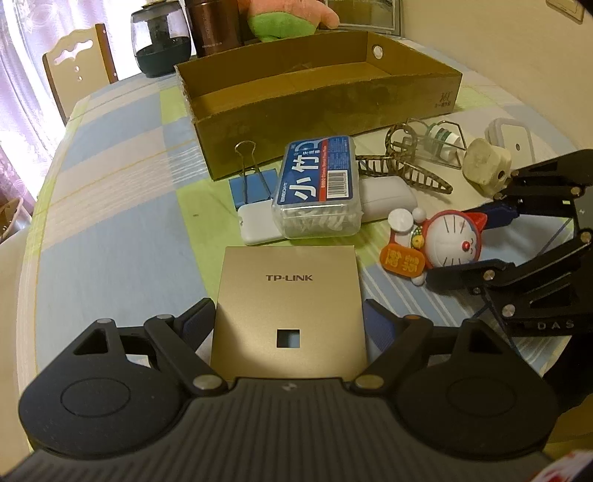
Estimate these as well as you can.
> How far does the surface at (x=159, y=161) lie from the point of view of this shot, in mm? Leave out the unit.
280
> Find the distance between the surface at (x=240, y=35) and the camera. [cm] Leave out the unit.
49.1
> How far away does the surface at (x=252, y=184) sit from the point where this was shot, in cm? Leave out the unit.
22.7
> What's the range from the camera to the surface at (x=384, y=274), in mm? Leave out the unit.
186
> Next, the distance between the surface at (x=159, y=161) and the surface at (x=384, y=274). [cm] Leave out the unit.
25.7
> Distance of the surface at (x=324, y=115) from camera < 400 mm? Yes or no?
yes
